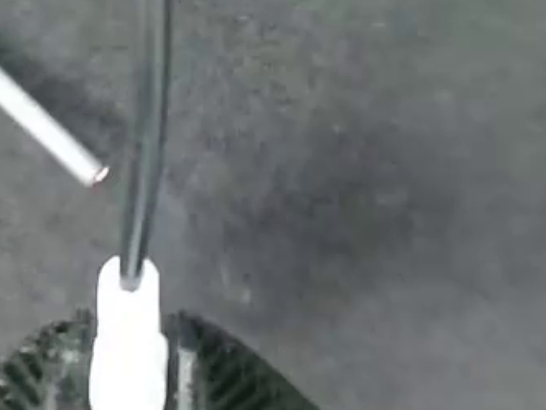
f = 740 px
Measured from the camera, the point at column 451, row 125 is 13.3 cm away.
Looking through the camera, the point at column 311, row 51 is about 12.5 cm away.
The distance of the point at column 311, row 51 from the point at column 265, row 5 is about 1.1 cm.
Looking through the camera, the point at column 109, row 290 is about 12.4 cm away.
